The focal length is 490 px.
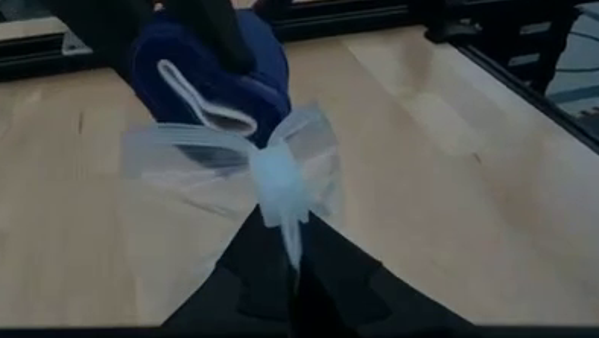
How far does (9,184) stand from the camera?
0.37m

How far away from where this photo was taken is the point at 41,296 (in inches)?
11.46

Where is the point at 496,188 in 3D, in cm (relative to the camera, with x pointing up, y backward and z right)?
(-1.4, -38.8, 14.6)

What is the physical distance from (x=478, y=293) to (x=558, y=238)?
8.1cm

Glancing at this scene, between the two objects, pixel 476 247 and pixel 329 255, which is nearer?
pixel 329 255

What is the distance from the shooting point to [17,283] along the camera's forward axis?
29.6cm

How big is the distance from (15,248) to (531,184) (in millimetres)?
376

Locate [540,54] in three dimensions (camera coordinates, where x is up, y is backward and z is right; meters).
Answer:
(0.157, -0.700, 0.325)

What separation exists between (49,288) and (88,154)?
0.14m

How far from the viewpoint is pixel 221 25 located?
0.387ft

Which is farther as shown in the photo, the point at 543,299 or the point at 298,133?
the point at 543,299

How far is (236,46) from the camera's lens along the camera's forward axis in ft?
0.39

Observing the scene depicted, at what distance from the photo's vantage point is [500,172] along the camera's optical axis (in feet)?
1.32

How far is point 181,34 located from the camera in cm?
11.5

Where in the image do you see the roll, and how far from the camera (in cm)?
(207,76), 11.8 cm

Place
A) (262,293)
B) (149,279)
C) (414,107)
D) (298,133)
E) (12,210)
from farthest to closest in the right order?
1. (414,107)
2. (12,210)
3. (149,279)
4. (298,133)
5. (262,293)

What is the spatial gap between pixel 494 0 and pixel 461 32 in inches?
3.64

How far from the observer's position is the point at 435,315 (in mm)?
64
